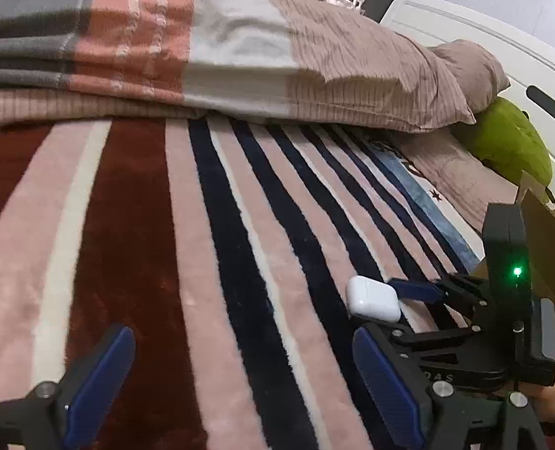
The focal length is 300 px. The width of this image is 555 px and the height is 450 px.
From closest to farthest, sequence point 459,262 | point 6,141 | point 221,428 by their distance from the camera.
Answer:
point 221,428
point 6,141
point 459,262

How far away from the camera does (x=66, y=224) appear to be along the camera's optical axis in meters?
0.192

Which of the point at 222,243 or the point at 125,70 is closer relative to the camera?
the point at 222,243

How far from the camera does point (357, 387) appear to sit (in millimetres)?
187

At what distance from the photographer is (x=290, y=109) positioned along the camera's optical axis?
0.452 meters

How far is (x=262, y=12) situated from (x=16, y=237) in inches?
18.62

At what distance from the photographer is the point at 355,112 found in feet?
1.655

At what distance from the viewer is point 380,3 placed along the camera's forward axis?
118.6 cm

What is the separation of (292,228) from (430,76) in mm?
514

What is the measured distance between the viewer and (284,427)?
14.8cm

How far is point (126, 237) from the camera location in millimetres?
209

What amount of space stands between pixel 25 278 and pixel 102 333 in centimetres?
7.0

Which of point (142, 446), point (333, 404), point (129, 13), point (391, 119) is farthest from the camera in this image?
point (391, 119)

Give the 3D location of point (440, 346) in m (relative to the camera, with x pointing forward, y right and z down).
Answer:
(0.180, 0.118, 0.083)

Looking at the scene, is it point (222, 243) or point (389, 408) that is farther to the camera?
point (222, 243)

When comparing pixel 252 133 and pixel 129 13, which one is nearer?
pixel 129 13

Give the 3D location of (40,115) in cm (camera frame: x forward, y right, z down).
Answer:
(26.7, -28.3, -14.2)

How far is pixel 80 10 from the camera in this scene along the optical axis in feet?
0.832

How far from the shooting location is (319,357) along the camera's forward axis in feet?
0.646

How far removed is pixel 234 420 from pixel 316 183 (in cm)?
31.0

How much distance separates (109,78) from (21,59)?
0.129 metres

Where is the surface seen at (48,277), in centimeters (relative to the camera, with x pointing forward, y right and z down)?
(15.4, -14.9, 3.3)

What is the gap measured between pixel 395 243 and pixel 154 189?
28.1 centimetres
